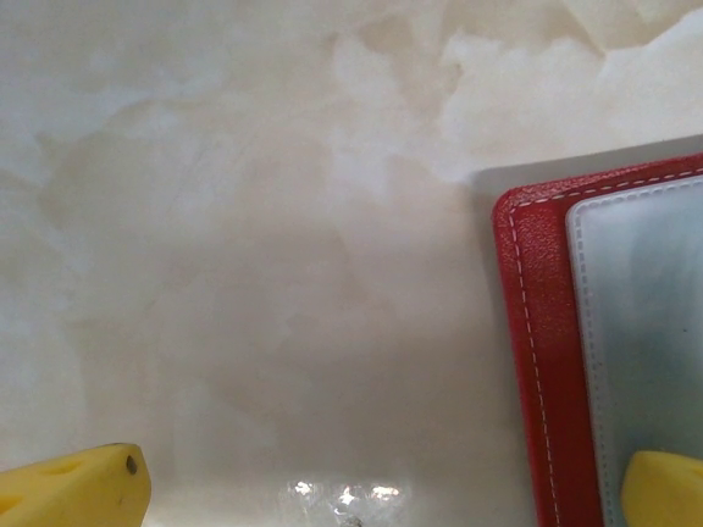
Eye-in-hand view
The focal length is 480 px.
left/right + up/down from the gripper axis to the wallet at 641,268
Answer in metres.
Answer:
The gripper should go 0.048 metres right and 0.037 metres up.
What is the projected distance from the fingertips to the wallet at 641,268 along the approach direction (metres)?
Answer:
About 0.014 metres along the axis.
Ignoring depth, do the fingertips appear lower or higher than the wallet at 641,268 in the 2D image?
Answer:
The fingertips are lower in the 2D image.
